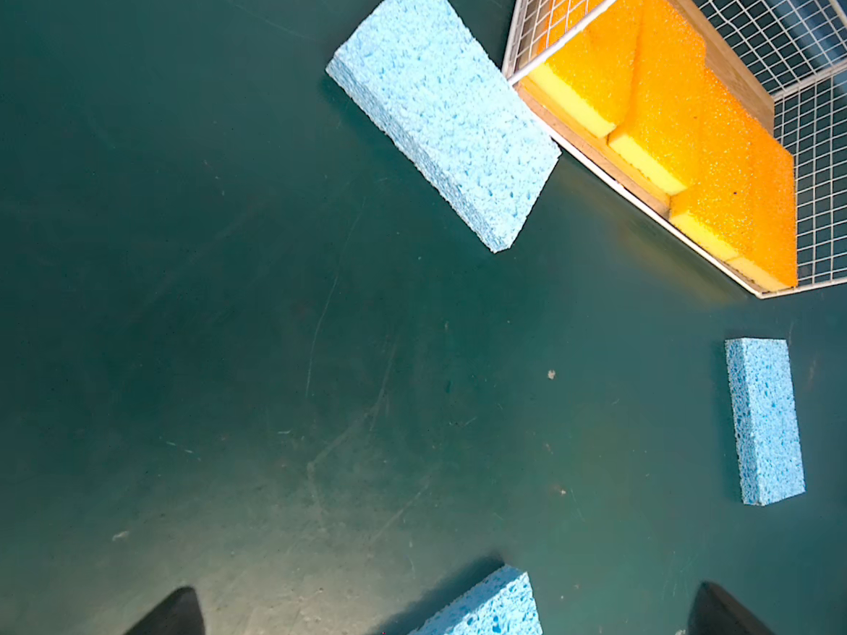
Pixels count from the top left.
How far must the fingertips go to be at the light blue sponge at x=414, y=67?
Close to 0.207 m.
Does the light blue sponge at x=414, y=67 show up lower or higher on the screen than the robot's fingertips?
In the image, the light blue sponge at x=414, y=67 appears higher than the robot's fingertips.
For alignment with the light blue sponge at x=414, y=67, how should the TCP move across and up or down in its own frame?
Shift 0.016 m left and 0.080 m up.
